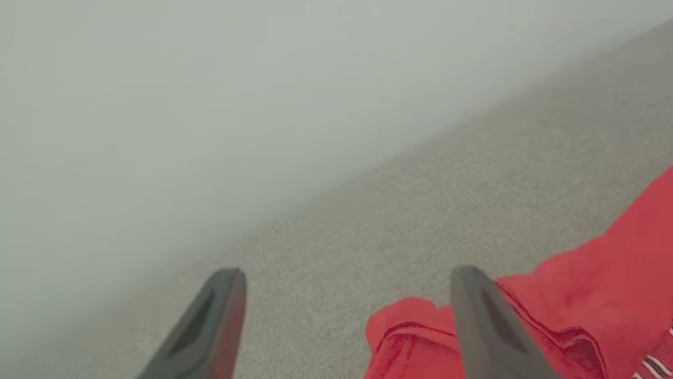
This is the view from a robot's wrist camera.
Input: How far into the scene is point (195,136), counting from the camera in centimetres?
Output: Around 55.9cm
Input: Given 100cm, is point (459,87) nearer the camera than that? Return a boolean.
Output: True
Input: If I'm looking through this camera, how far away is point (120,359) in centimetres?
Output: Around 37.2cm
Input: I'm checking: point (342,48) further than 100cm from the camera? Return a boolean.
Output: False
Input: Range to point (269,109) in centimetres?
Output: Around 58.1cm
